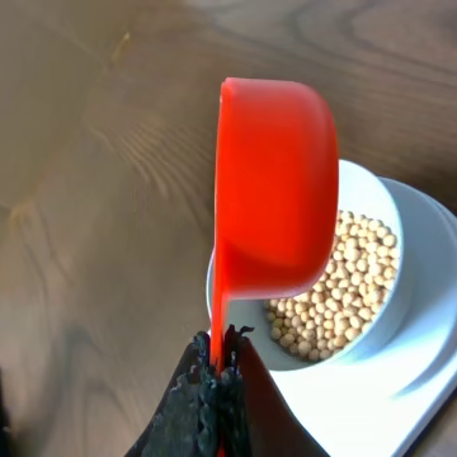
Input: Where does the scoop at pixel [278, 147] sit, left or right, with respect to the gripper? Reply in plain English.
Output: To reach the scoop at pixel [278, 147], the hand has to go right.
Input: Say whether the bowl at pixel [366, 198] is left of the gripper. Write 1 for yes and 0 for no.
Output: 0
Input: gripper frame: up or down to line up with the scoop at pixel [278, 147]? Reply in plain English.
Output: For pointing at the scoop at pixel [278, 147], the required vertical shift in the tool frame is up.
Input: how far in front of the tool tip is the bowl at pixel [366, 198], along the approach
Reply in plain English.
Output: The remaining forward travel before the fingers are even with the bowl at pixel [366, 198] is 14.1cm.
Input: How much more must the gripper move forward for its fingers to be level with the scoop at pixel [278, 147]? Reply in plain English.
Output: Measured along the approach axis, the fingertips are short of the scoop at pixel [278, 147] by 2.4cm.
